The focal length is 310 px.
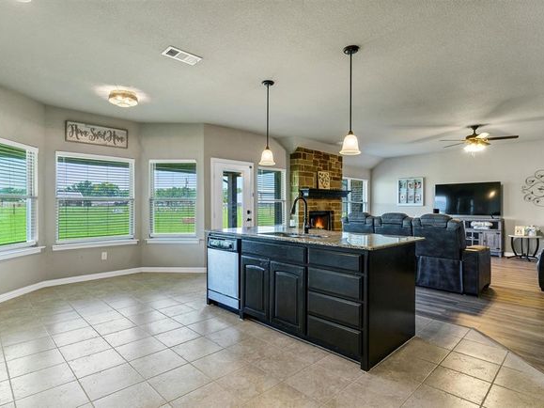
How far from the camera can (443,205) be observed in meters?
8.30

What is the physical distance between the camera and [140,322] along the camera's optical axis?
3.20 m

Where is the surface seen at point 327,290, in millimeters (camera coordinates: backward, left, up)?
(-2570, -457, -718)

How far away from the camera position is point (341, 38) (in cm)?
269

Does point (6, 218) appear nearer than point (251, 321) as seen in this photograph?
No

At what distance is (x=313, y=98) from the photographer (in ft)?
14.0

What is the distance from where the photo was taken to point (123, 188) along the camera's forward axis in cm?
530

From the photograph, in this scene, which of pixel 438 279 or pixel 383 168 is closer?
pixel 438 279

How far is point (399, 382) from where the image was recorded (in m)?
2.20

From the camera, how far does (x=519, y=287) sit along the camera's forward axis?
4.62 metres

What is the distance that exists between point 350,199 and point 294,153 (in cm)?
356

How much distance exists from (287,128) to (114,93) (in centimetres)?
309

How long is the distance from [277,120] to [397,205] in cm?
581

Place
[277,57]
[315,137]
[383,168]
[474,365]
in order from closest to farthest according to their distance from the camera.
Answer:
[474,365]
[277,57]
[315,137]
[383,168]

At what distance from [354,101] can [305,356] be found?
3.36 m

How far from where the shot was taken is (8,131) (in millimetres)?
3936

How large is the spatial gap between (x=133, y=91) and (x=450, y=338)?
4498 mm

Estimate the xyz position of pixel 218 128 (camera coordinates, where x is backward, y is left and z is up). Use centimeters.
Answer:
(-569, 99, 139)

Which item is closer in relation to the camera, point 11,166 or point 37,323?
point 37,323

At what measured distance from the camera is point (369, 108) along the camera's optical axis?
15.3ft

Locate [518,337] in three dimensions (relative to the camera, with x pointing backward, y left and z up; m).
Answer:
(-2.89, -2.27, -1.24)

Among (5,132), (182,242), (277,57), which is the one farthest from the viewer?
(182,242)

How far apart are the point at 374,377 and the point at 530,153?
764 cm
